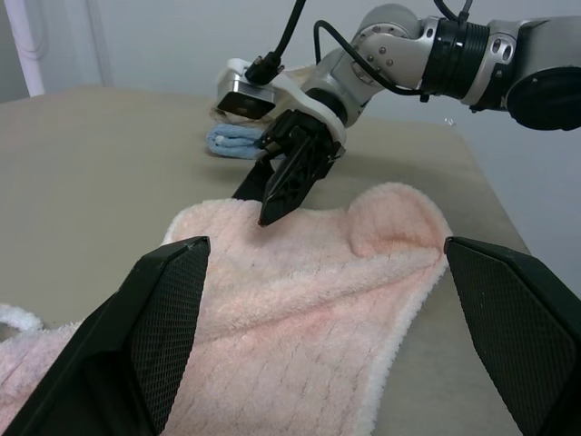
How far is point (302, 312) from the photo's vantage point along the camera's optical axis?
0.219m

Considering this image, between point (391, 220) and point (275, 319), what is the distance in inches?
4.76

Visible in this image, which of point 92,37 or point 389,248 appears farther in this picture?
point 92,37

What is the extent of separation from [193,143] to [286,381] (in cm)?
37.0

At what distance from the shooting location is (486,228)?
325 mm

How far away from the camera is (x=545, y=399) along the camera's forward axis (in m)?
0.063

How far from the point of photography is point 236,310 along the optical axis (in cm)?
21.4

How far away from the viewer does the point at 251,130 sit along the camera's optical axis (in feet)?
1.338

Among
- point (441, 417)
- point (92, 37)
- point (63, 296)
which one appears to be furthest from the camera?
point (92, 37)

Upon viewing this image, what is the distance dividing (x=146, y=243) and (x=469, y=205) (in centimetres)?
30.6

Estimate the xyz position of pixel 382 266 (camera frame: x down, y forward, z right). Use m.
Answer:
(0.032, 0.243, 0.063)

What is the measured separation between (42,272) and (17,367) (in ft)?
0.331

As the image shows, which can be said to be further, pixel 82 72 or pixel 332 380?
pixel 82 72

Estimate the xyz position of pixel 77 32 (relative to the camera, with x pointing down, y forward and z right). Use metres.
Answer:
(-0.410, 0.772, -0.463)

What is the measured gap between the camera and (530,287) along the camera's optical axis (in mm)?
68

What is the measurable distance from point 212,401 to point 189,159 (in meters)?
0.320

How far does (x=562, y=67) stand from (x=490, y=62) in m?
0.046

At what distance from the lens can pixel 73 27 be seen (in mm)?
769

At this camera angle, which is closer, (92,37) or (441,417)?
(441,417)

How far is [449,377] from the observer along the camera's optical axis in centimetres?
19.2

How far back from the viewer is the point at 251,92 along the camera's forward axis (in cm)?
27.0

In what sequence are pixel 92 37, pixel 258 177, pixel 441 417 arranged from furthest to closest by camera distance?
pixel 92 37, pixel 258 177, pixel 441 417

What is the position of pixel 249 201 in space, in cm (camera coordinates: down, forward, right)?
(-1.6, 30.3, -3.4)
